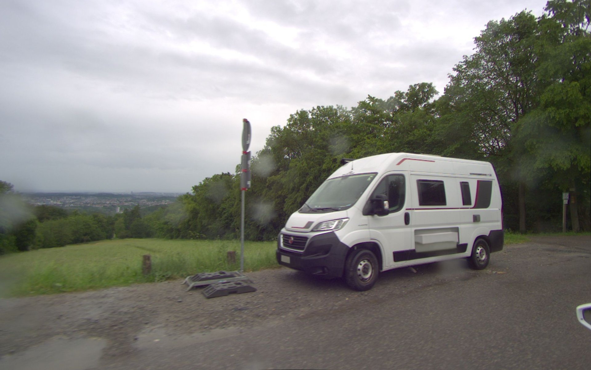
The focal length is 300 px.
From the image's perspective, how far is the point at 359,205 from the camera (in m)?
5.26

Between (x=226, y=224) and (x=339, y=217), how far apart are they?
7765cm

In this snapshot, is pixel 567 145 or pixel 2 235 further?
pixel 2 235

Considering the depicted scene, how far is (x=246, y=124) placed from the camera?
19.1 feet

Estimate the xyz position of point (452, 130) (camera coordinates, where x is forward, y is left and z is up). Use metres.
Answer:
(26.71, -13.68, 4.76)

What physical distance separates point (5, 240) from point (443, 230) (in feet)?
284

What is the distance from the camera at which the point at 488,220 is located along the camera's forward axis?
704 centimetres

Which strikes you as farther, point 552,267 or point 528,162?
point 528,162

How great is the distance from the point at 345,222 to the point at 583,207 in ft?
76.1

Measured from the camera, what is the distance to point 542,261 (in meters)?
7.24

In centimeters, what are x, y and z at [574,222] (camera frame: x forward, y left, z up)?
(1971, -1798, -222)

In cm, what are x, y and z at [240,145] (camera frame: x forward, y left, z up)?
(600, 114, 79)

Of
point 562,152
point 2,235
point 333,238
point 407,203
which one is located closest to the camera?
point 333,238

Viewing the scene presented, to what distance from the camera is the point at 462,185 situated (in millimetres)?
6765

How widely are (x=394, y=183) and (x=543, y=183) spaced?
17.8 meters

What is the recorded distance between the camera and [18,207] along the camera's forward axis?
79.7 m

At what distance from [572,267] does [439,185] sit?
328 cm

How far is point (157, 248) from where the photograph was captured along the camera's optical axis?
4790 cm

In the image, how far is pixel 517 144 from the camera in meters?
19.4

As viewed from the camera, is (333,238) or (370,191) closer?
(333,238)

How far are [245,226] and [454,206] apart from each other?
58.7 m

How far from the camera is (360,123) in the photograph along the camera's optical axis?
33662mm

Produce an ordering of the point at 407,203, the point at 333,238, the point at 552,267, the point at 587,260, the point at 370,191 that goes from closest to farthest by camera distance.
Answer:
1. the point at 333,238
2. the point at 370,191
3. the point at 407,203
4. the point at 552,267
5. the point at 587,260
